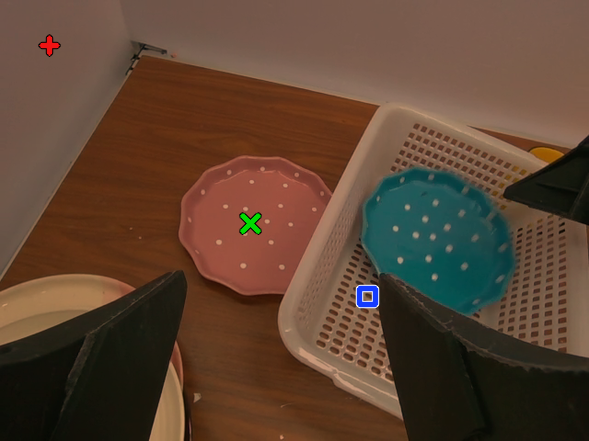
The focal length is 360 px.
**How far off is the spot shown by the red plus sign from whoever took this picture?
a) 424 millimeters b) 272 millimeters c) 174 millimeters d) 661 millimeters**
a) 424 millimeters

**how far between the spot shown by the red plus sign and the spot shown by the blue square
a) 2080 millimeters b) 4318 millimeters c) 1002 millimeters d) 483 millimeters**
d) 483 millimeters

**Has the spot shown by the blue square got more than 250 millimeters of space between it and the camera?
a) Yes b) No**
a) Yes

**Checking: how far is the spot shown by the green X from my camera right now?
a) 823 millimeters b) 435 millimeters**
b) 435 millimeters

